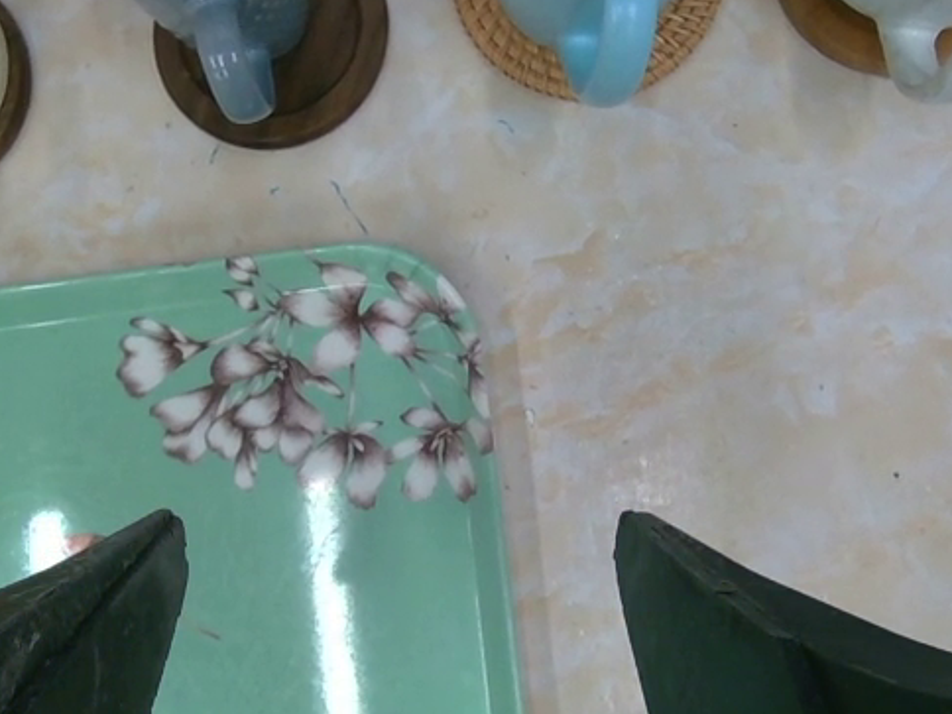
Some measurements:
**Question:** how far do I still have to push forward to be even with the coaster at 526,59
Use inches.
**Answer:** 8.1 in

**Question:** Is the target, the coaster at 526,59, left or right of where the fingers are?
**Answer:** Right

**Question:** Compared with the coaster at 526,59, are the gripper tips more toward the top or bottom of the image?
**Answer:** Bottom

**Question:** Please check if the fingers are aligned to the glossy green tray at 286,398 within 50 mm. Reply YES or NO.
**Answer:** NO

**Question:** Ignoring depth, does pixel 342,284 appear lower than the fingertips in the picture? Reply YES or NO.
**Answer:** NO

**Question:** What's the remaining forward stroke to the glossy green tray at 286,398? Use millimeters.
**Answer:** 111 mm

